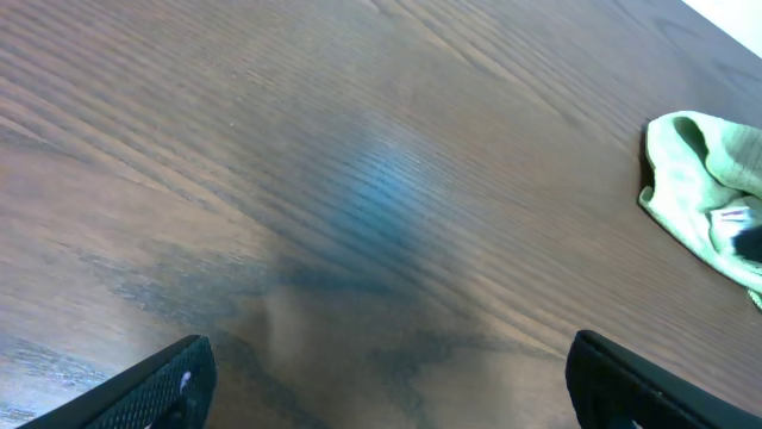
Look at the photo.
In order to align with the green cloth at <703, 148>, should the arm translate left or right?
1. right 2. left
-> 1
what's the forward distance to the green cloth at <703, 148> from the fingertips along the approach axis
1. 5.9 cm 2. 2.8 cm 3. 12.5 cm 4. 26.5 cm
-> 4
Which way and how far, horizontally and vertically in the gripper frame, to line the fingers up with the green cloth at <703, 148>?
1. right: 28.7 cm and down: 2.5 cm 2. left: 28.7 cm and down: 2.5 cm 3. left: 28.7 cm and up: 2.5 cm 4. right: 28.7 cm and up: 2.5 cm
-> 1
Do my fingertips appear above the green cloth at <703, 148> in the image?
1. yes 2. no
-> 2
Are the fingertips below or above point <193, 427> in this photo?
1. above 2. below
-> 1
